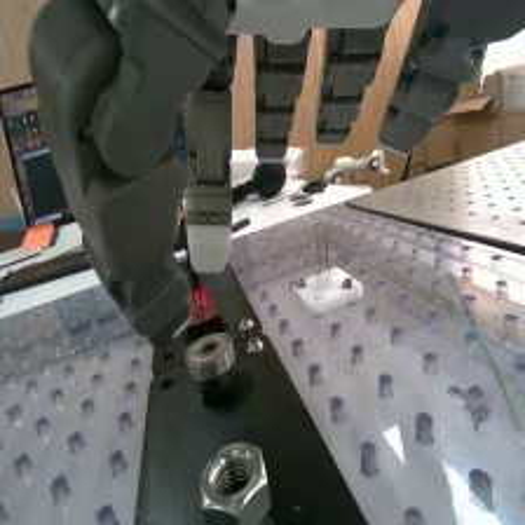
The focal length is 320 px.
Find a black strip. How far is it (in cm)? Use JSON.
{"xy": [280, 439], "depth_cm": 12.3}
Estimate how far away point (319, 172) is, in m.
2.696
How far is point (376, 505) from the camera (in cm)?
10.3
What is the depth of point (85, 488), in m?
0.136
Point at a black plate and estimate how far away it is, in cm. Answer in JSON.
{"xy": [169, 469], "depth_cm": 12.2}
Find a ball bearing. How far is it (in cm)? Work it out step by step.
Position in the image: (212, 355)
Edge pixels: (187, 369), (233, 346)
Apparent span = √((233 - 187)² + (369 - 346)²) = 51 px
Real span ≈ 2.3 cm
Depth = focal length × real span / apparent span = 320 × 2.3 / 51 = 14.4 cm
